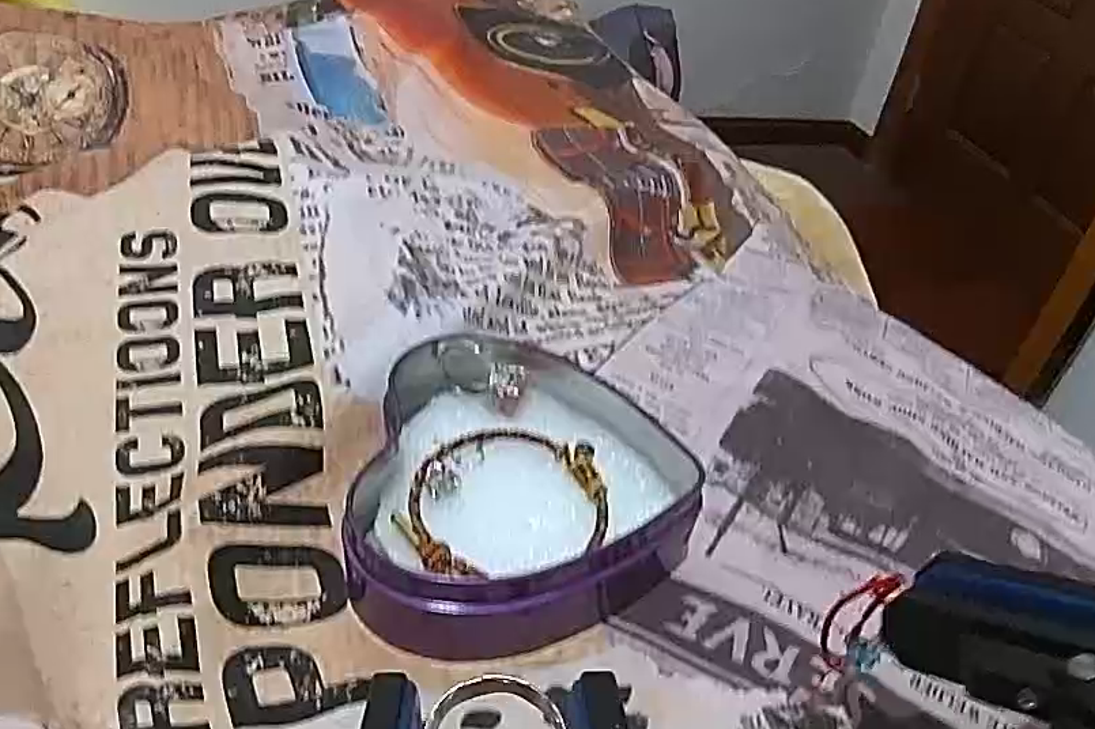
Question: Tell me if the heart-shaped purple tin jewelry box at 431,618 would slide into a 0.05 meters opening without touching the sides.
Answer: No

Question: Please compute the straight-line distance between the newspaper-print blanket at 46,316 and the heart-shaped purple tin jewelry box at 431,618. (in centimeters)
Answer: 18.5 centimeters

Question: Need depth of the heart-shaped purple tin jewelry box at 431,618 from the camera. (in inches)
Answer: 8.4 inches

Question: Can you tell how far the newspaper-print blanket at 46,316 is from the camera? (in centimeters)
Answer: 26.9 centimeters

